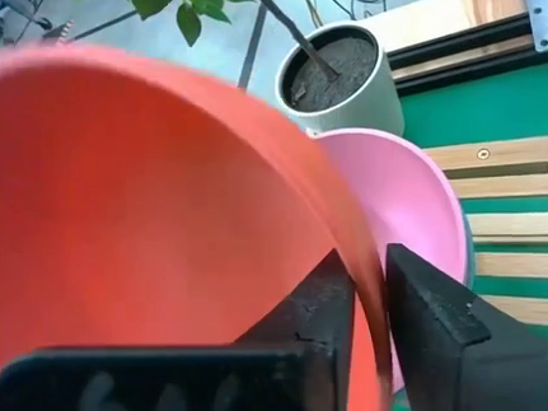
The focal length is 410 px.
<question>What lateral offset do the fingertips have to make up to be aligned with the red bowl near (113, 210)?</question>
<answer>About 9.3 centimetres to the left, I think.</answer>
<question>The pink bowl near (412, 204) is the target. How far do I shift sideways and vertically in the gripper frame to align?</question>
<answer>In the tool frame, pointing the fingers straight at the pink bowl near (412, 204) calls for a shift of 3.8 centimetres to the right and 4.0 centimetres down.</answer>
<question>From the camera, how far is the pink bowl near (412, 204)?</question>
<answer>The pink bowl near (412, 204) sits about 25.3 centimetres away.</answer>
